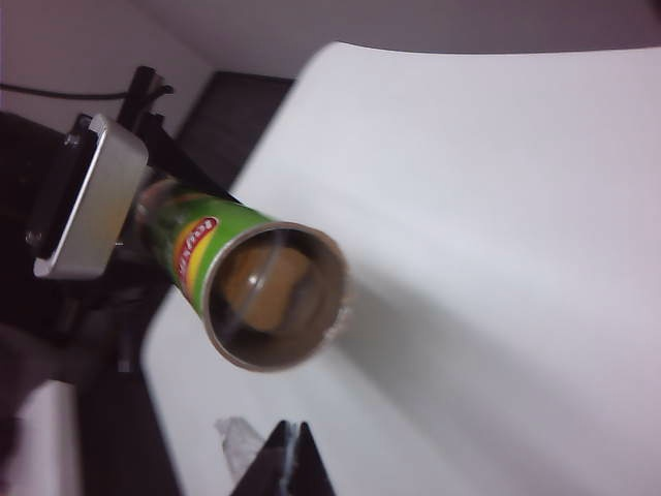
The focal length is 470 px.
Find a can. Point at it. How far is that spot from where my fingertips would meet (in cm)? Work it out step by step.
Where the fingertips would meet: at (292, 429), depth ≈ 9.6 cm
Can: at (262, 279), depth ≈ 22.6 cm
Ahead = object depth − fingertip depth = 22.6 − 9.6 = 13.0 cm
Right of the fingertips ≈ -2.7 cm
Down from the fingertips ≈ -2.1 cm
Total distance = √(ahead² + right² + down²) = √(13.0² + (-2.7)² + (-2.1)²) = 13.4 cm
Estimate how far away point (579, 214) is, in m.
0.26
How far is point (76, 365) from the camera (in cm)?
247.5
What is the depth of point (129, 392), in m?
2.15
